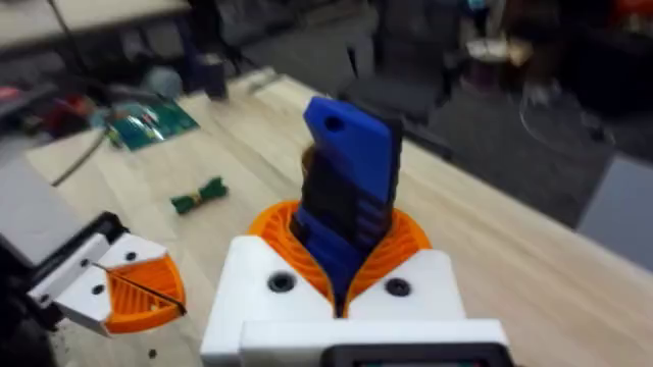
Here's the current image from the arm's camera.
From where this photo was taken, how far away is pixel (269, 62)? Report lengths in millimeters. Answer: 3070 millimeters
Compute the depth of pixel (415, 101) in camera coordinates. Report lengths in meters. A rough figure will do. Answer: 1.83 meters
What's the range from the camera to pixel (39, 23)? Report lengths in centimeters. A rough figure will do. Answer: 169 centimeters
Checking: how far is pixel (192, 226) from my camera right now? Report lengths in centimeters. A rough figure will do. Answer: 64 centimeters
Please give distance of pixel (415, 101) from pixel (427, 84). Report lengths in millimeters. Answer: 203 millimeters
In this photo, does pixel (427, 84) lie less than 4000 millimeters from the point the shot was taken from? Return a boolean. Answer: true
